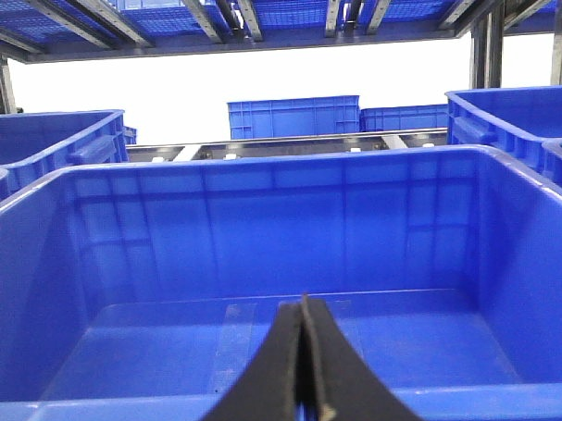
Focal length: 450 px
Forward gap along the tool axis between gripper tips and the blue crate seen at <146, 275>?
Answer: About 13.5 inches, forward only.
How far does the blue crate seen at <146, 275> sit to either side of the jaws?
Answer: It's 6.5 inches to the left.
